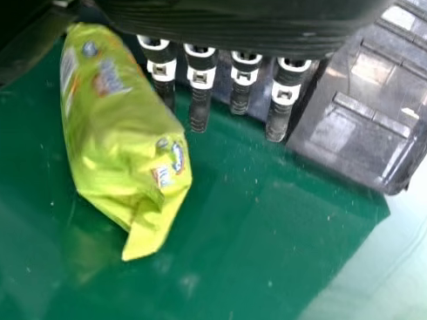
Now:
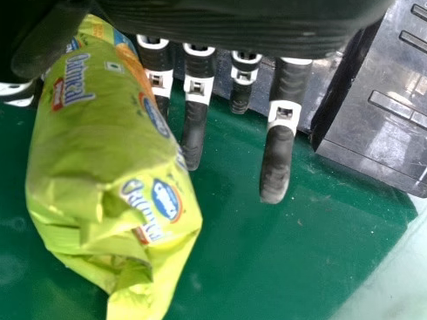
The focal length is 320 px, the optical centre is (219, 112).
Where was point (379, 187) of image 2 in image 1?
[347, 183]
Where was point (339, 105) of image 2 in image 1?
[306, 104]
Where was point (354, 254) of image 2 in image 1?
[305, 231]
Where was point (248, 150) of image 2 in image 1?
[224, 140]
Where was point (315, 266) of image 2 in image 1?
[264, 234]
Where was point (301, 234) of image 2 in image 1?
[257, 209]
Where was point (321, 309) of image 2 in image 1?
[261, 268]
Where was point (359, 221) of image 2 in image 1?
[318, 206]
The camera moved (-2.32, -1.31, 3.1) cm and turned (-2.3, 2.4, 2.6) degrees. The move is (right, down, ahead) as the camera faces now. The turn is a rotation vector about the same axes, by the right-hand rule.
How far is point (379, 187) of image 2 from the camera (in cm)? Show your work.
Same point in image 1: (347, 183)
Lens distortion: too large to triangulate
Depth ≈ 21.3 cm
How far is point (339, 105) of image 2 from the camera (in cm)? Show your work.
Same point in image 1: (306, 104)
Lens distortion: too large to triangulate
Depth ≈ 19.2 cm
